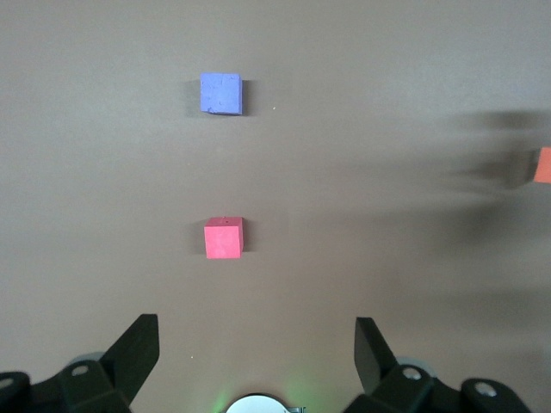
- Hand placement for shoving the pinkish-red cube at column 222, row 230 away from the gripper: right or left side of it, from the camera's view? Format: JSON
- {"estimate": "right"}
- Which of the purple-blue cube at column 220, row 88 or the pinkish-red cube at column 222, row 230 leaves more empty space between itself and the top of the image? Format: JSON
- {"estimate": "the pinkish-red cube"}
